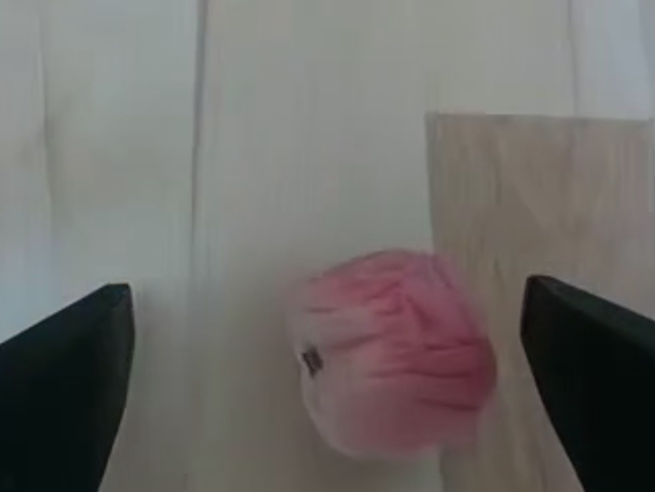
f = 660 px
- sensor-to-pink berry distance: 4 inches
